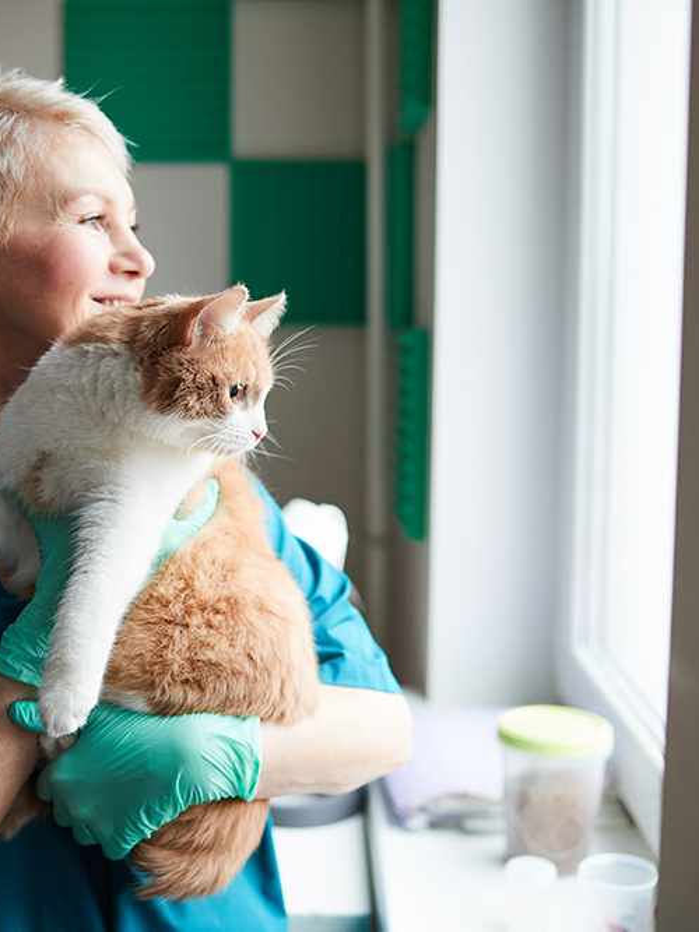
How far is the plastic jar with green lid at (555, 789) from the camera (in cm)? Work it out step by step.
Opposite edges: (559, 705), (560, 874)
Actual size ≈ 27.0 cm
Apparent size = √((560 − 559)² + (874 − 705)²) = 169 px
Focal length ≈ 900 px
Depth = focal length × actual size ÷ apparent size = 900 × 27.0 ÷ 169 = 143.8 cm
